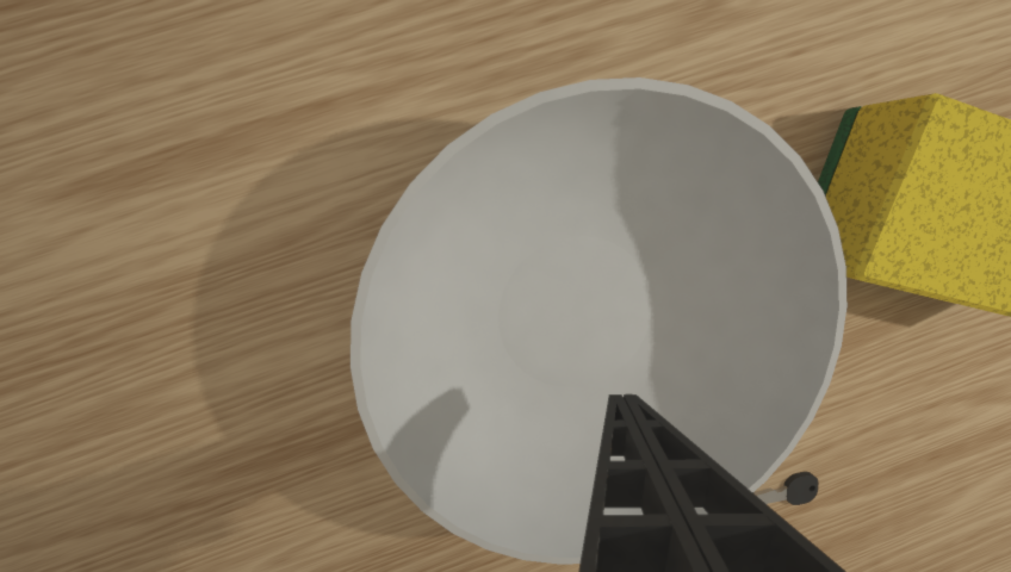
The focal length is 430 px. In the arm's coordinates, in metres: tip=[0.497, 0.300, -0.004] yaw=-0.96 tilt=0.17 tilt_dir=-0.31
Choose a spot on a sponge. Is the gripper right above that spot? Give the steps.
Sponge: at (924, 199)
Going straight down, the gripper lands at: (576, 348)
Gap right in the picture ≈ 0.123 m
Gap up in the picture ≈ 0.065 m
Picture right, in the arm's axes = (cos(yaw), sin(yaw)) = (cos(-0.96), sin(-0.96)) = (0.574, -0.819)
Picture up, in the arm's axes = (-sin(yaw), cos(yaw)) = (0.819, 0.574)
Move = gap right × picture right + gap up × picture up = 0.123 × (0.574, -0.819) + 0.065 × (0.819, 0.574) = (0.124, -0.063) m
Target = tip + move = (0.497, 0.300) + (0.124, -0.063) = (0.621, 0.237) m
Length of the move = √(0.124² + (-0.063)²) = 0.139 m
Lined up (within 0.02 m)? 0.139 ≥ 0.02, so no
